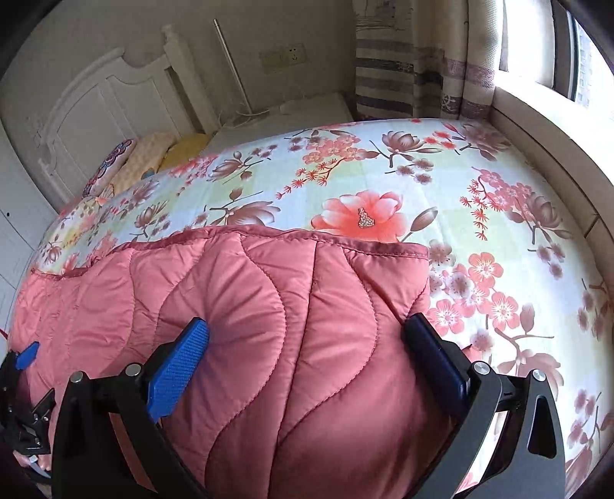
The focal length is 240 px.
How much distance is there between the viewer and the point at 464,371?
0.061m

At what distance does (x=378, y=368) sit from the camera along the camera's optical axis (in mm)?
88

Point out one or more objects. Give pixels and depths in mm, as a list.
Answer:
- floral bedsheet (345, 172): 216 mm

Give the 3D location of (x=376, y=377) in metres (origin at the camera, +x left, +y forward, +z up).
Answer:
(-0.028, 0.085, -0.051)

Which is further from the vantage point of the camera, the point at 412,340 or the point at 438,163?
the point at 438,163

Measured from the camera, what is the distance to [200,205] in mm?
243

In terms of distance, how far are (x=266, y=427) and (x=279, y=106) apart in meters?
0.953

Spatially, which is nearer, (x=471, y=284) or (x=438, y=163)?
(x=471, y=284)

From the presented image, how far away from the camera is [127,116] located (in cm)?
73.7

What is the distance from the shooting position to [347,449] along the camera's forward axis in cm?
6.5

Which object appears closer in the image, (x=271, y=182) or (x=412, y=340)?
(x=412, y=340)

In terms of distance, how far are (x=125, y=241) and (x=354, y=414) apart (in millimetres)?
327

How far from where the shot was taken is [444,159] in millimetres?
202

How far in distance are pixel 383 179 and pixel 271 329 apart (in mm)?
165

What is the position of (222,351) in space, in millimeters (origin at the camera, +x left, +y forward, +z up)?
(39, 96, -44)

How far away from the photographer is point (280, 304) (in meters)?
0.108

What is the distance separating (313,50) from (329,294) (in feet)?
3.094

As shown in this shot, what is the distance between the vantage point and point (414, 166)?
203 mm
